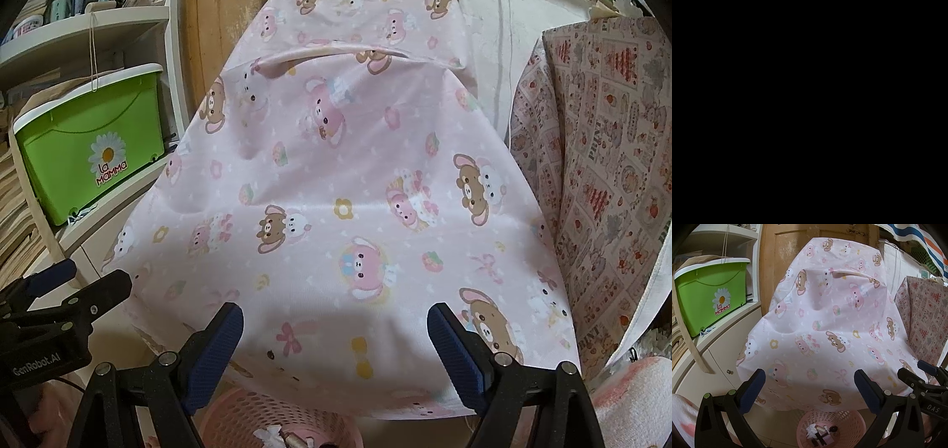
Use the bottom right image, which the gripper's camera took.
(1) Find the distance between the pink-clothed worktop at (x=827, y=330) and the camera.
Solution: 33.9 centimeters
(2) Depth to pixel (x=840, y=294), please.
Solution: 29.9 centimeters
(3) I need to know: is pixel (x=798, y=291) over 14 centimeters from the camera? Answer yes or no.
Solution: yes
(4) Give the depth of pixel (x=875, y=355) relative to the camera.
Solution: 25.7 centimeters
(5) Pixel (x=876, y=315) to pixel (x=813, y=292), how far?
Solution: 22.9 centimeters
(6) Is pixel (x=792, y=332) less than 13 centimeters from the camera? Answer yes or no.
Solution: no
